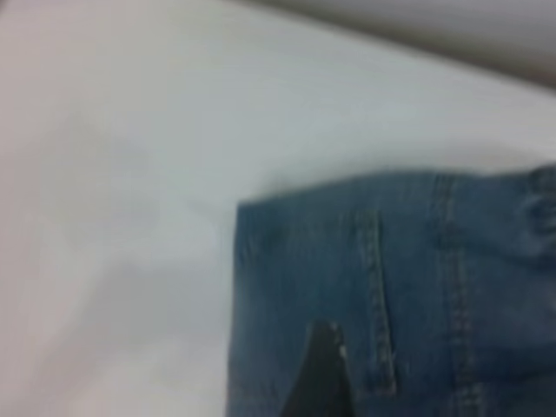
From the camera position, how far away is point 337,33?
1.532ft

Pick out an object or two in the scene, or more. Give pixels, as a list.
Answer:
- pants [434, 260]

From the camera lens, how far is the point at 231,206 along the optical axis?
44.9cm

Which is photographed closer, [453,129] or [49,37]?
[453,129]

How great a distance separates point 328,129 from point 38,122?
0.36 metres

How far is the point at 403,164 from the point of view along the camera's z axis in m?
0.40

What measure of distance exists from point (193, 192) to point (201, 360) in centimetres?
14.7

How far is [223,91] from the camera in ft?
1.64

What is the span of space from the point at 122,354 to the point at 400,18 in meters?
0.37

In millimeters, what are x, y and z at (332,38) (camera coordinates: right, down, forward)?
(52, -154, 466)

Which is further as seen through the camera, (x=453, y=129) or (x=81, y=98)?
(x=81, y=98)

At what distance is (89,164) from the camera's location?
21.52 inches

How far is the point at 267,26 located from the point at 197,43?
79mm

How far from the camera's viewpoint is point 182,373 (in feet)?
1.37

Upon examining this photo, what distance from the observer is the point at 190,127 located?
503mm

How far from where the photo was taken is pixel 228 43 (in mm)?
520

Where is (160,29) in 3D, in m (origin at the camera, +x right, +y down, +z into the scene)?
(-0.121, -0.197, 0.570)

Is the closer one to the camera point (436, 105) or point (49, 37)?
point (436, 105)
